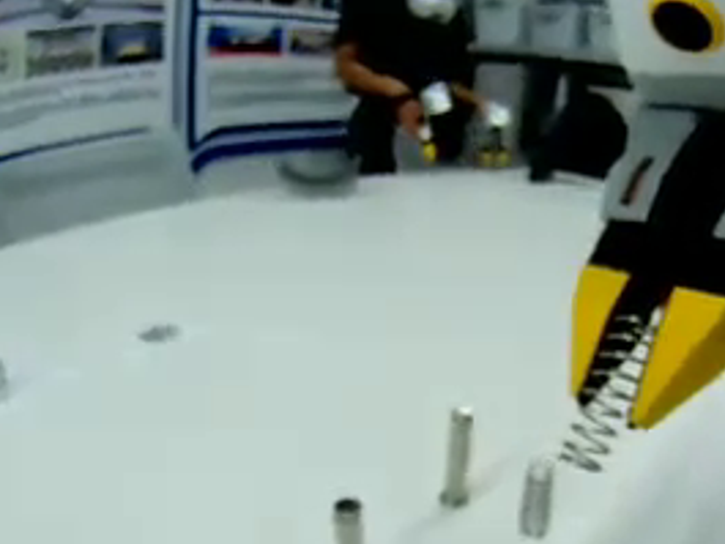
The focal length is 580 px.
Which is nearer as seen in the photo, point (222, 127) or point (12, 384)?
point (12, 384)

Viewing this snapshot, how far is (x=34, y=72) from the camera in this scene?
1.744 m

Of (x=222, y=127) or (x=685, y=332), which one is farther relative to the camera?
(x=222, y=127)

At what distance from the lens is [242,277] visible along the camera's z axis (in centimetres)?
66.7

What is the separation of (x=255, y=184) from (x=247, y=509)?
2.361 m

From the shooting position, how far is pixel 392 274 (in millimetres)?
681

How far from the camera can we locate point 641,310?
7.01 inches

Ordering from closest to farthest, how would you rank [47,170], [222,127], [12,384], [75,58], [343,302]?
[12,384] → [343,302] → [47,170] → [75,58] → [222,127]

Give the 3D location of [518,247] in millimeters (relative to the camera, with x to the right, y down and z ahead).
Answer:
(226, -40, 834)

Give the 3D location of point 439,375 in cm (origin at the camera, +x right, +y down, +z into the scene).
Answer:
(5.9, 8.0, 44.0)

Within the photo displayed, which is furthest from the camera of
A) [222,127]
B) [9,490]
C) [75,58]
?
[222,127]

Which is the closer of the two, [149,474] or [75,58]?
[149,474]

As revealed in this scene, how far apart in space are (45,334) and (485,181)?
115.9 cm

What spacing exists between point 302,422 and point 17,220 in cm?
81.4

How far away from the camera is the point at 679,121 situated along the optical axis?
0.196m

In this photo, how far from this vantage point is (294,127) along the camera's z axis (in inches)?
102.31

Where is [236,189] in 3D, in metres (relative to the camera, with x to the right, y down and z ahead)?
(-0.548, -0.370, 2.490)

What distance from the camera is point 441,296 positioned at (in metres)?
0.616

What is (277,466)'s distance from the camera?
0.329 meters

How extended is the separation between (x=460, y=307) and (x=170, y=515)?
1.233 feet

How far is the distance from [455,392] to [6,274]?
66.3cm

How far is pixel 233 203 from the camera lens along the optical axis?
1104mm

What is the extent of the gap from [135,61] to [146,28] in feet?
0.443
